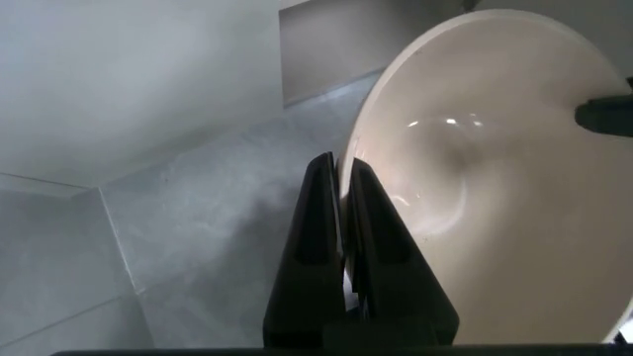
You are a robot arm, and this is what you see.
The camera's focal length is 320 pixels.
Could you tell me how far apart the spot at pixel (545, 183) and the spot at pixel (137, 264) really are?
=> My estimate is 75.7 centimeters.
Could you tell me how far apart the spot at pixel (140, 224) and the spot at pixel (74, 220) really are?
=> My estimate is 13.3 centimeters.
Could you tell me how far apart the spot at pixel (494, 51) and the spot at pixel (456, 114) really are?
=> My estimate is 4.0 centimeters.
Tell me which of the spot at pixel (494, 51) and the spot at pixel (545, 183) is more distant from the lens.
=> I think the spot at pixel (545, 183).
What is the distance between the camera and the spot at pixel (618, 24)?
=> About 41.7 centimeters.
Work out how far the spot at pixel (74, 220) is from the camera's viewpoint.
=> 59.4 centimeters or so.
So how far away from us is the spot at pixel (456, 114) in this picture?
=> The spot at pixel (456, 114) sits about 17.1 centimeters away.
